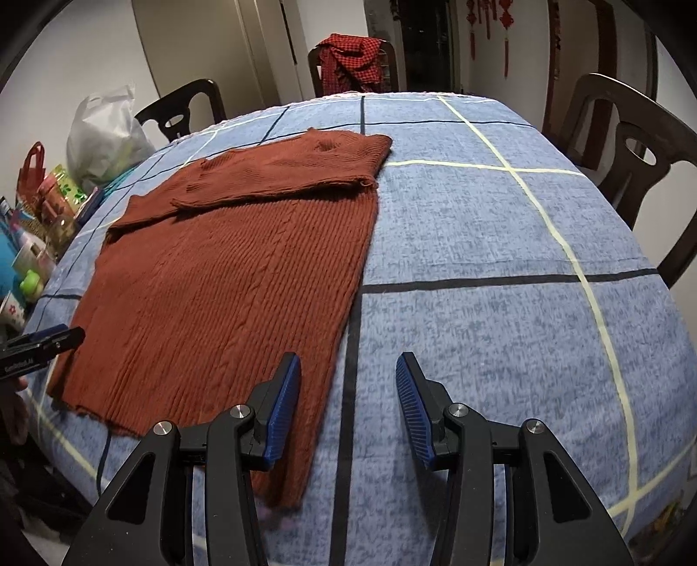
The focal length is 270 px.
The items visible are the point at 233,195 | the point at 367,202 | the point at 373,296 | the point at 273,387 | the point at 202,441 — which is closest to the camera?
the point at 202,441

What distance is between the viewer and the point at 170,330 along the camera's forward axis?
148mm

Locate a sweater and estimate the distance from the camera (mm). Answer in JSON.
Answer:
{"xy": [298, 261], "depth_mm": 168}

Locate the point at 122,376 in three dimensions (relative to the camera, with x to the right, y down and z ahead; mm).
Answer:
(-151, 57, 126)

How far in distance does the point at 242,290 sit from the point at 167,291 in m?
0.070

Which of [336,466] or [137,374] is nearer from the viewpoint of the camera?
[336,466]

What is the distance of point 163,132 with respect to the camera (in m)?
0.668

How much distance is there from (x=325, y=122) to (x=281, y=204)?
0.251m

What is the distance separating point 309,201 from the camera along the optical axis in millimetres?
212

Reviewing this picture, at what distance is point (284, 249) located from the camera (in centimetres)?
17.5

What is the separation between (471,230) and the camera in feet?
0.569

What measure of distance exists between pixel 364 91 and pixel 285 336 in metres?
1.194

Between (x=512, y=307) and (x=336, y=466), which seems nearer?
(x=336, y=466)

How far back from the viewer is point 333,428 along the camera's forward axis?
0.358 ft

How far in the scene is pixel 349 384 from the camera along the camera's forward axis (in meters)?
0.122

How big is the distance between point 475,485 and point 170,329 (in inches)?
7.15

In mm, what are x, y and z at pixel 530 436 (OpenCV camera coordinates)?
(56, 44, 58)

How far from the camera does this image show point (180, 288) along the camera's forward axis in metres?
0.168
